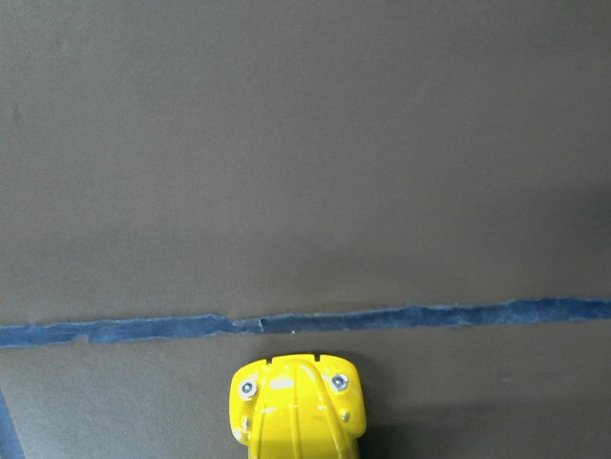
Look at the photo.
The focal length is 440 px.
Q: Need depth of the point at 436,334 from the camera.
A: 6.4 in
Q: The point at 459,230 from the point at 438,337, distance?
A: 1.6 in
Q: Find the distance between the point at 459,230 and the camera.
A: 6.0 in
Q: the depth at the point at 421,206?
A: 5.9 in
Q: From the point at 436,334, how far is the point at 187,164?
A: 4.2 in
